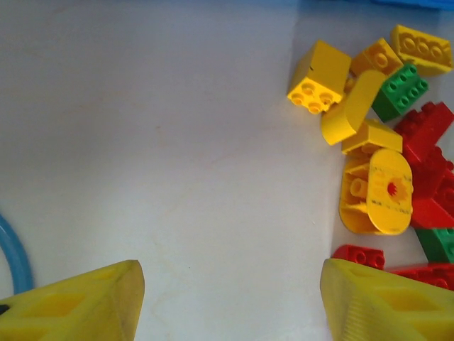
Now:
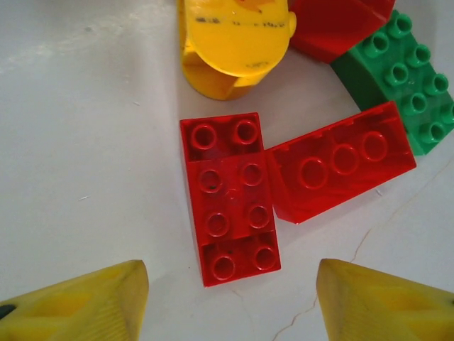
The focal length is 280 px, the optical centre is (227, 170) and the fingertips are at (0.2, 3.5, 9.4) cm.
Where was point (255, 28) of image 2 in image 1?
[395, 211]
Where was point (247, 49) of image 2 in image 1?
[390, 220]
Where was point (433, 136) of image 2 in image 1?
out of view
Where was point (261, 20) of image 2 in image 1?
[399, 208]
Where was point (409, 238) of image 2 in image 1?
out of view
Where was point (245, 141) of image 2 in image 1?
[378, 265]
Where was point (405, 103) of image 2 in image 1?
out of view
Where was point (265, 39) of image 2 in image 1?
[399, 217]
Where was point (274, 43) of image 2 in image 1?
[403, 221]
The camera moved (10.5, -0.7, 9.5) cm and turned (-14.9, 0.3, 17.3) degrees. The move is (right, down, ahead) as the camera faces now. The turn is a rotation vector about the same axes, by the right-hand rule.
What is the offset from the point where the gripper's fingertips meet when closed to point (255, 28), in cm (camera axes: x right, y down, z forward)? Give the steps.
Same point in image 1: (395, 211)
Lens distortion: small
Corrected for the turn = (395, 211) rotated by (14.9, -0.3, -17.3) degrees = (390, 86)
Disparity in x = 390 − 255 = 135 px
Pixels from centre = 390 − 227 = 163 px
Depth = (focal length × move right − pixels from centre × move ahead) / disparity = (280 × 10.5 − 163 × 9.5) / 135 = (2940 − 1548.5) / 135 = 1391.5 / 135 = 10.3 cm
Right of the camera = (x − centre x) × depth / focal length = (255 − 227) × 10.3 / 280 = 1.0 cm
Down from the camera = (y − centre y) × depth / focal length = (28 − 170) × 10.3 / 280 = -5.2 cm
Offset = (right, down, depth) − fingertips = (1.0, -5.2, 10.3) − (0.2, 3.5, 9.4) = (0.8, -8.7, 0.9) cm
If I closed now, would that point be between the fingertips? no
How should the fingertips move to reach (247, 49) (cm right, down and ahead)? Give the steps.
Same point in image 1: (390, 220)
Lens distortion: small
Corrected for the turn = (390, 220) rotated by (14.9, -0.3, -17.3) degrees = (386, 97)
Disparity in x = 386 − 247 = 139 px
Pixels from centre = 386 − 227 = 159 px
Depth = (focal length × move right − pixels from centre × move ahead) / disparity = (280 × 10.5 − 159 × 9.5) / 139 = (2940 − 1510.5) / 139 = 1429.5 / 139 = 10.3 cm
Right of the camera = (x − centre x) × depth / focal length = (247 − 227) × 10.3 / 280 = 0.7 cm
Down from the camera = (y − centre y) × depth / focal length = (49 − 170) × 10.3 / 280 = -4.5 cm
Offset = (right, down, depth) − fingertips = (0.7, -4.5, 10.3) − (0.2, 3.5, 9.4) = (0.5, -8.0, 0.9) cm
If I closed now, would that point be between the fingertips? no
